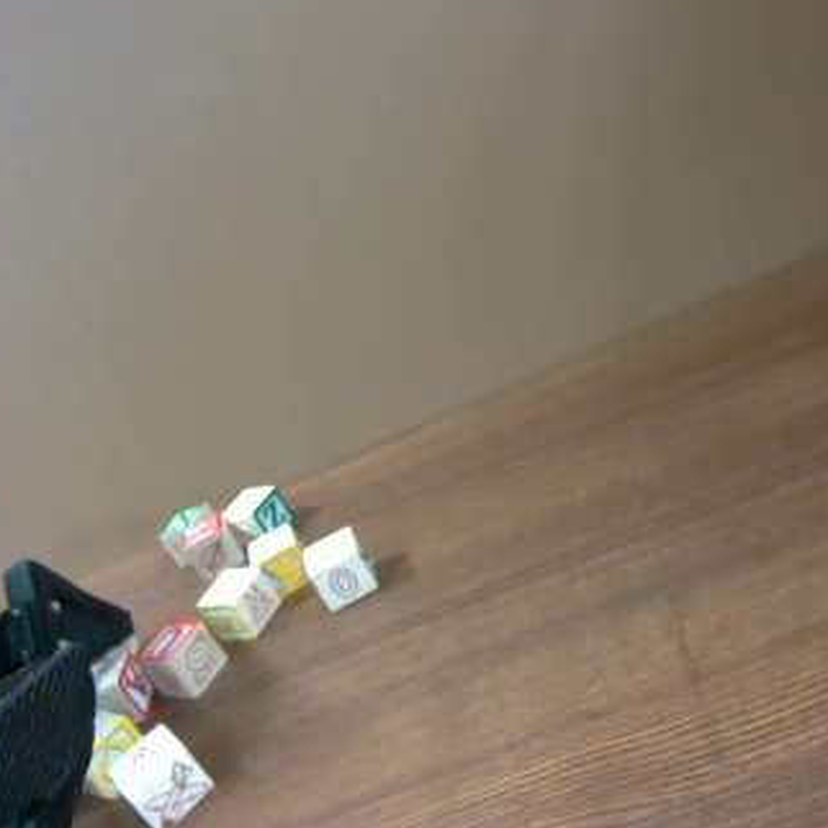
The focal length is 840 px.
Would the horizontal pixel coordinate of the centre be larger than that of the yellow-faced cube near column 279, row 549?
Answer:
Yes
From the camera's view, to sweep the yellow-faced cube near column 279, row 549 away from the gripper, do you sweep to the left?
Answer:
Yes
